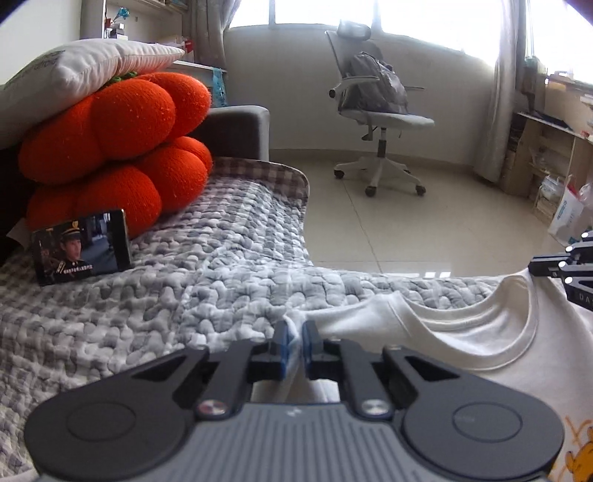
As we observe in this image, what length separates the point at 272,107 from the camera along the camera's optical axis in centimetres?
180.4

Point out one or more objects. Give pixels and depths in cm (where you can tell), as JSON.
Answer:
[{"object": "phone", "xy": [81, 246], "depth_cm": 27.3}, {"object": "white pillow", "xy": [74, 70]}, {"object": "white office chair", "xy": [373, 111], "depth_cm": 133.1}, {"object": "grey checked blanket", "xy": [148, 318], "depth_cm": 22.8}, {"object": "white T-shirt", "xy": [462, 333], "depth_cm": 18.6}]

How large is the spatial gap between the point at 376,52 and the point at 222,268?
1.929m

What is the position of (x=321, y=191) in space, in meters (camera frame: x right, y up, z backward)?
(0.156, 0.391, -1.511)

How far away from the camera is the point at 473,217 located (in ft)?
4.386

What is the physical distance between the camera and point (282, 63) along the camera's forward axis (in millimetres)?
1618

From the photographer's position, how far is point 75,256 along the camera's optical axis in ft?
0.890

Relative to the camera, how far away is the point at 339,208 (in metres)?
1.339

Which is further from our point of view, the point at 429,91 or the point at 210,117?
the point at 429,91

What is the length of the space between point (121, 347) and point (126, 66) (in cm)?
41.6

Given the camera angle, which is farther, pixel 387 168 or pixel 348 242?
pixel 387 168

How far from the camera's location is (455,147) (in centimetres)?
190.9

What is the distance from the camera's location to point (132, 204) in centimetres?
31.2

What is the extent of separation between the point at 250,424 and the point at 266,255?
318 millimetres

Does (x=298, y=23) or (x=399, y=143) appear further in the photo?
(x=399, y=143)

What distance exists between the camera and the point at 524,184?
1.637 m

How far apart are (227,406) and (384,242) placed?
1.118 m

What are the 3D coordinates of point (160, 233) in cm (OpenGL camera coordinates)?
(-18.3, 3.9, -35.0)
